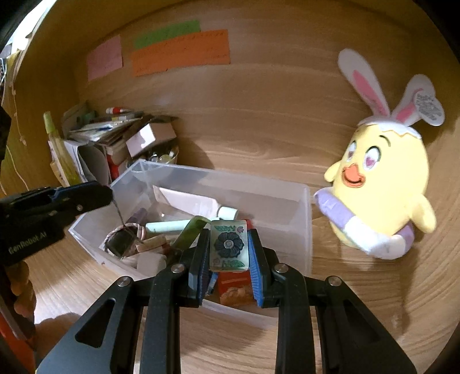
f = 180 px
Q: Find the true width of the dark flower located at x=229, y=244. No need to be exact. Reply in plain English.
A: To fit around the dark flower located at x=229, y=244, the fingers should spread 2cm.
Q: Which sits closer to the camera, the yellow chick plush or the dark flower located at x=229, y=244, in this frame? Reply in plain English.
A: Between the yellow chick plush and the dark flower located at x=229, y=244, the one that comes first in depth is the dark flower.
